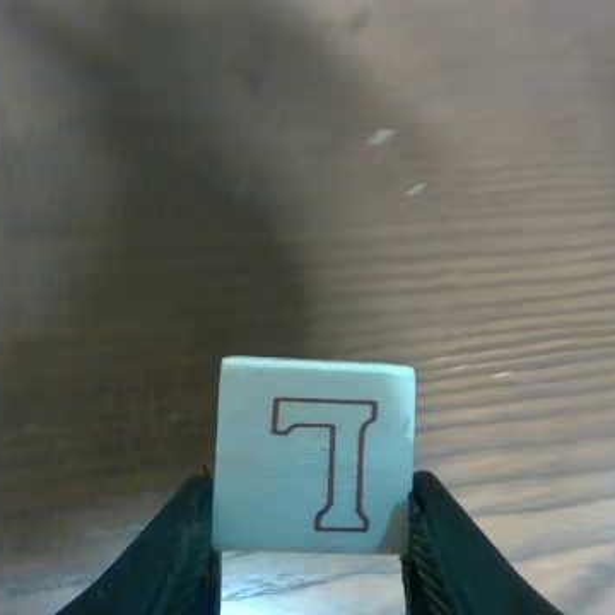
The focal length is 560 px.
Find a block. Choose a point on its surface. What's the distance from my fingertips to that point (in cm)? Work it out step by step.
Where the fingertips would meet: at (302, 505), depth ≈ 9.5 cm
Block: at (313, 415), depth ≈ 8.5 cm
Ahead = object depth - fingertip depth = 8.5 - 9.5 = -1.0 cm
Right of the fingertips ≈ 0.2 cm
Down from the fingertips ≈ -1.7 cm
Total distance = √(ahead² + right² + down²) = √((-1.0)² + 0.2² + (-1.7)²) = 2.0 cm
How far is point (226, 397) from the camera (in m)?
0.09
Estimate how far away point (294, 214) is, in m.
0.15
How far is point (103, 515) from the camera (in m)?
0.12
